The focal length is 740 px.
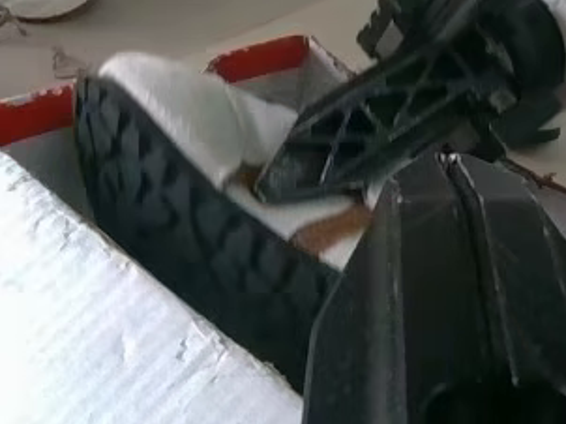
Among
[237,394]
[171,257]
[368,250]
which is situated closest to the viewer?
[368,250]

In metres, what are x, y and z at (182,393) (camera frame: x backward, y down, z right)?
(-0.144, 0.033, -0.018)

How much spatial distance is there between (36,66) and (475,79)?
27.5cm

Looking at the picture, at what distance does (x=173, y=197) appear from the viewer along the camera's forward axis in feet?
0.62

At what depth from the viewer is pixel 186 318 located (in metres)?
0.15

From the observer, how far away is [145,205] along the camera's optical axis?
0.19 metres

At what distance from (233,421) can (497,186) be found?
7.9 cm

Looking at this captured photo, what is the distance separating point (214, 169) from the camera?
0.634 feet

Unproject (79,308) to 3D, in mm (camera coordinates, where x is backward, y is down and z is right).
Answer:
(-154, 18, -39)

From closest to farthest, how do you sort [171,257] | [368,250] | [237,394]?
[368,250] → [237,394] → [171,257]

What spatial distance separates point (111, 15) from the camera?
0.49m

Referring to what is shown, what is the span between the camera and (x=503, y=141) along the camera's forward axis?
0.786ft

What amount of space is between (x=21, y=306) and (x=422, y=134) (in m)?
0.12

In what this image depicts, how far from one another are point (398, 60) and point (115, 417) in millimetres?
128

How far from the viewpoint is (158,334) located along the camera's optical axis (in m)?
0.15

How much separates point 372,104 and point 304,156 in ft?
0.08

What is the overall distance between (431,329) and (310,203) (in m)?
0.14

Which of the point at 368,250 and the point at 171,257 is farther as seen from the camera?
the point at 171,257

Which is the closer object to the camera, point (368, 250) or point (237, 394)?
point (368, 250)

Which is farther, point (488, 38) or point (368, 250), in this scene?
point (488, 38)

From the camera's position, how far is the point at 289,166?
8.18 inches

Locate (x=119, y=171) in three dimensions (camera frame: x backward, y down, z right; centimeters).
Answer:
(-20.0, -1.1, -4.2)

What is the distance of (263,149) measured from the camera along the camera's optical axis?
0.21 m
